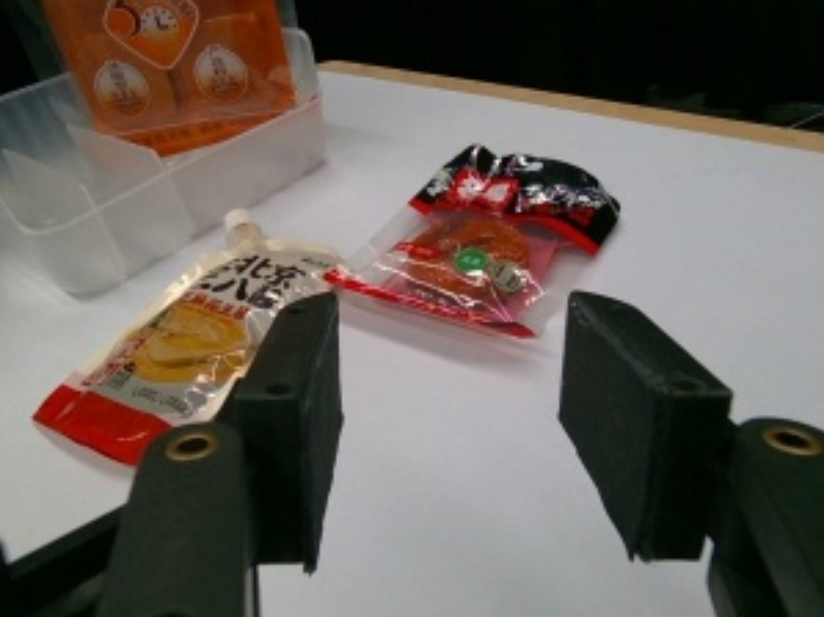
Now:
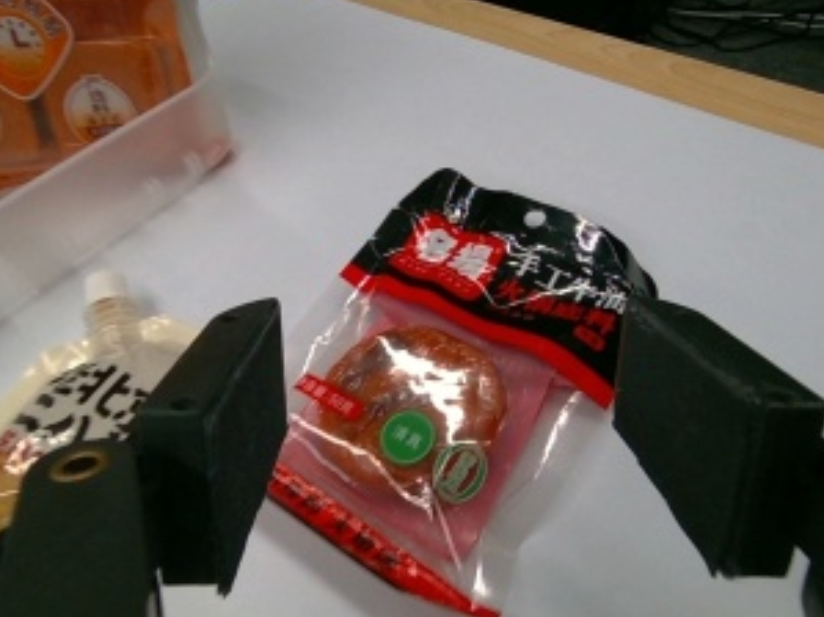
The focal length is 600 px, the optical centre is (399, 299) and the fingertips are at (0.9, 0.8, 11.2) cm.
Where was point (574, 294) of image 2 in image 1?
[566, 202]
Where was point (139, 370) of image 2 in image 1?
[274, 258]
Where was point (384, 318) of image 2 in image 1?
[442, 220]
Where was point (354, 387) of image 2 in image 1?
[431, 243]
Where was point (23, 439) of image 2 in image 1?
[200, 293]
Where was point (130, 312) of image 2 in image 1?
[260, 234]
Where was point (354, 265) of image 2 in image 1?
[416, 199]
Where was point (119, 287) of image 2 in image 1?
[252, 220]
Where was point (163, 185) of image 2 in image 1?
[280, 172]
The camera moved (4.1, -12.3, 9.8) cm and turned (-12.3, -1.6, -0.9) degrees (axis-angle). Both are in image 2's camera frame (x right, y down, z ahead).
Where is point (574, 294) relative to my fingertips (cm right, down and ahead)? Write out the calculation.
Match in image 1: (566, 202)
Lens distortion: small
Corrected for the turn = (566, 202) rotated by (12.3, 1.6, 0.9) degrees = (598, 64)
Parallax in y = 64 - 294 = -230 px
Pixels from centre = 64 - 299 = -235 px
Depth = (focal length · move down - pixels from centre · move ahead) / parallax = (600 · (-12.3) - (-235) · 9.8) / (-230) = (-7380 - (-2303)) / (-230) = -5077 / (-230) = 22.1 cm
Right of the camera = (x - centre x) · depth / focal length = (574 - 399) · 22.1 / 600 = 6.4 cm
Down from the camera = (y - centre y) · depth / focal length = (294 - 299) · 22.1 / 600 = -0.2 cm
Offset = (right, down, depth) - fingertips = (6.4, -0.2, 22.1) - (0.9, 0.8, 11.2) = (5.5, -1.0, 10.9) cm
Between the fingers? no
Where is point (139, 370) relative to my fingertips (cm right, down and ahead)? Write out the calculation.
Match in image 1: (274, 258)
Lens distortion: small
Corrected for the turn = (274, 258) rotated by (12.3, 1.6, 0.9) degrees = (289, 123)
Parallax in y = 123 - 370 = -247 px
Pixels from centre = 123 - 299 = -176 px
Depth = (focal length · move down - pixels from centre · move ahead) / parallax = (600 · (-12.3) - (-176) · 9.8) / (-247) = (-7380 - (-1724.8)) / (-247) = -5655.2 / (-247) = 22.9 cm
Right of the camera = (x - centre x) · depth / focal length = (139 - 399) · 22.9 / 600 = -9.9 cm
Down from the camera = (y - centre y) · depth / focal length = (370 - 299) · 22.9 / 600 = 2.7 cm
Offset = (right, down, depth) - fingertips = (-9.9, 2.7, 22.9) - (0.9, 0.8, 11.2) = (-10.8, 1.9, 11.7) cm
Between the fingers? no
